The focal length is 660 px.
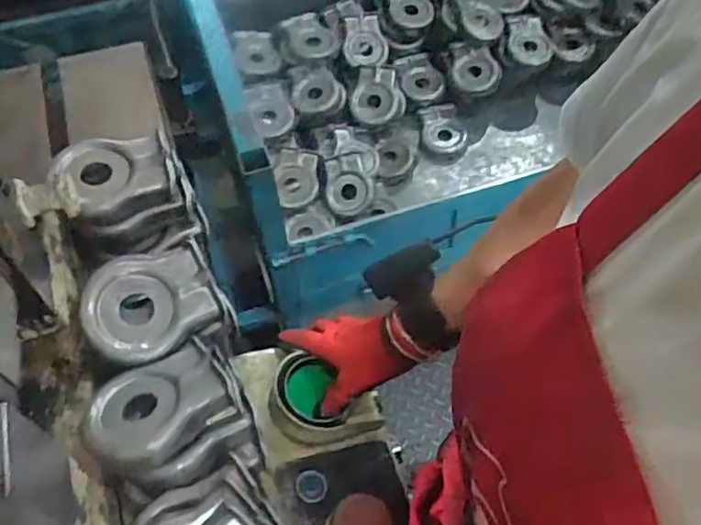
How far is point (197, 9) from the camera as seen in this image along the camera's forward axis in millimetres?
1015

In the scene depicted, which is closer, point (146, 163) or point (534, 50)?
point (146, 163)

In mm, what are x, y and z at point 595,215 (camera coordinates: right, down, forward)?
(104, -20, 280)

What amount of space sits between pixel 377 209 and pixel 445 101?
0.839 feet

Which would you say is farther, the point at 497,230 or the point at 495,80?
the point at 495,80

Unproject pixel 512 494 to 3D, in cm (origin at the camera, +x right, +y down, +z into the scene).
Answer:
(7.1, 10.1, 28.9)

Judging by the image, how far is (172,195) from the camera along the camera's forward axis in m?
0.68

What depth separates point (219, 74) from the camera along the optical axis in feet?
3.83

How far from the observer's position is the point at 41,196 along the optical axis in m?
0.57

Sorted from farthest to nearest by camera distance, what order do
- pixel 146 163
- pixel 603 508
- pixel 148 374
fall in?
pixel 146 163
pixel 148 374
pixel 603 508

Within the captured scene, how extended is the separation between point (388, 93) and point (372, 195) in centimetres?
19.5

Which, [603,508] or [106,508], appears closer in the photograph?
[603,508]

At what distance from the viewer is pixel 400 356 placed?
0.59m

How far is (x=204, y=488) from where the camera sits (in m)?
0.55

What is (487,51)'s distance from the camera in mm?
1237

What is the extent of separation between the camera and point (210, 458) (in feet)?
1.90

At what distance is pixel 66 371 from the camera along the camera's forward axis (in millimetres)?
615

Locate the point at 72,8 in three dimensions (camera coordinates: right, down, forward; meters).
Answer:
(-0.689, -0.630, 1.641)

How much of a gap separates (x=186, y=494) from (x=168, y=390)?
89mm

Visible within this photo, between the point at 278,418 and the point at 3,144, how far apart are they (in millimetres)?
524

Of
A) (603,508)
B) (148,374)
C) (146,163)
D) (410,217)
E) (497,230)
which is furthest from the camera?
(410,217)

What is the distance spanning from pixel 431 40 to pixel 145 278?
83.8 cm

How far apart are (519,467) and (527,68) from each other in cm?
109.1
